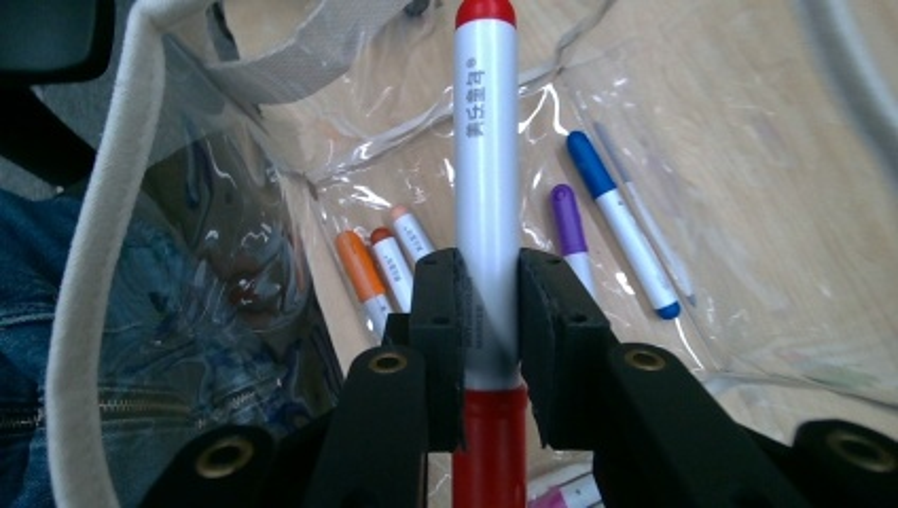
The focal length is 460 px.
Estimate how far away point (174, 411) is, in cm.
26.4
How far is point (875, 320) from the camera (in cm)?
29.8
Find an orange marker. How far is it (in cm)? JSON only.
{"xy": [356, 261], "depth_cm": 28.8}
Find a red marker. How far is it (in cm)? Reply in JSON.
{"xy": [488, 464], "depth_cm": 10.4}
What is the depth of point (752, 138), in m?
0.32
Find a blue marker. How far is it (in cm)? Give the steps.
Position in the image: (600, 185)
Edge pixels: (572, 132), (673, 316)
Span in the image = √((673 - 572)² + (316 - 132)²) = 210 px
Real span ≈ 13.3 cm
Depth = focal length · real span / span in the image = 460 · 13.3 / 210 = 29.1 cm
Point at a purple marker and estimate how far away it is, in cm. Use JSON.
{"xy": [572, 248], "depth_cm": 28.9}
